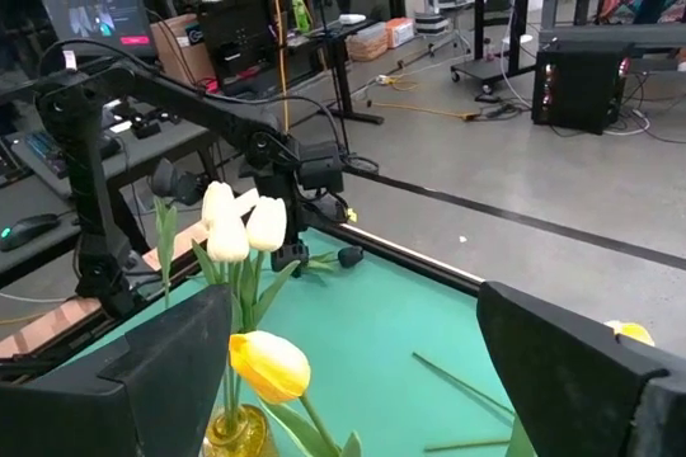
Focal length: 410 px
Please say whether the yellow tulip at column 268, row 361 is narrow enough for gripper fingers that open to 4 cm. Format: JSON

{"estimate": true}

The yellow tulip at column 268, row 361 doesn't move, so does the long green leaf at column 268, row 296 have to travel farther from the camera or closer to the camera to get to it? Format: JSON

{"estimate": "closer"}

